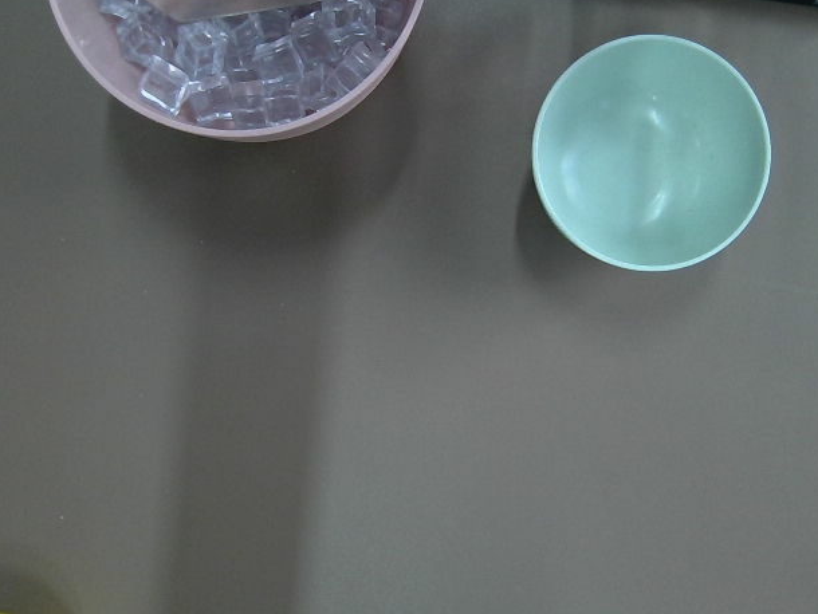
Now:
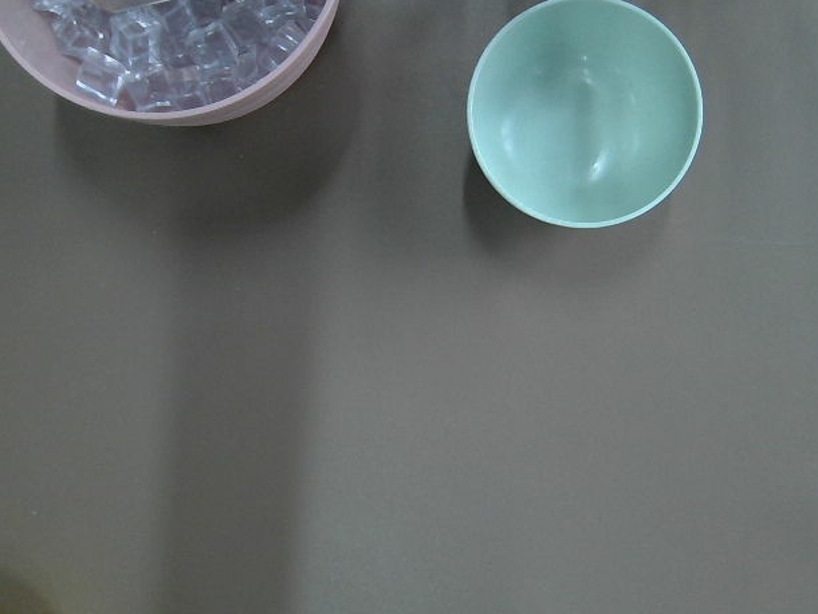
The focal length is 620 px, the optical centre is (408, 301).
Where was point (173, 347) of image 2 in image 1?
[213, 360]
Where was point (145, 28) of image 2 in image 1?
[211, 39]
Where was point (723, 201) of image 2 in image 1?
[777, 249]
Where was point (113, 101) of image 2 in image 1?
[174, 111]
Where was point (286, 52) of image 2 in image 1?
[356, 76]
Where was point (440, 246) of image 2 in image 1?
[489, 275]
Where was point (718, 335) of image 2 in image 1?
[763, 384]
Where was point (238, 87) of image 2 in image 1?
[301, 106]
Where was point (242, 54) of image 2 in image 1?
[307, 71]
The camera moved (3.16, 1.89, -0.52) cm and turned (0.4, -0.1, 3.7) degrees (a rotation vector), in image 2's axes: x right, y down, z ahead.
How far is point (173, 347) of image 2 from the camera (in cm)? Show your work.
In image 1: (213, 360)
Lens distortion: small
With the camera's turn undone = (213, 360) rotated by (-0.4, 0.1, -3.7) degrees = (218, 377)
Disparity in x = 218 − 173 = 45 px
Pixels from centre = 218 − 408 = -190 px
Depth = (focal length × move right − pixels from centre × move ahead) ÷ disparity = (620 × 3.16 − (-190) × (-0.52)) ÷ 45 = (1959.2 − 98.8) ÷ 45 = 1860.4 ÷ 45 = 41.3 cm
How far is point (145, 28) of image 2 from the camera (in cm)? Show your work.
In image 1: (211, 39)
Lens distortion: small
With the camera's turn undone = (211, 39) rotated by (-0.4, 0.1, -3.7) degrees = (196, 57)
Disparity in x = 196 − 145 = 51 px
Pixels from centre = 196 − 408 = -212 px
Depth = (focal length × move right − pixels from centre × move ahead) ÷ disparity = (620 × 3.16 − (-212) × (-0.52)) ÷ 51 = (1959.2 − 110.24) ÷ 51 = 1848.96 ÷ 51 = 36.3 cm
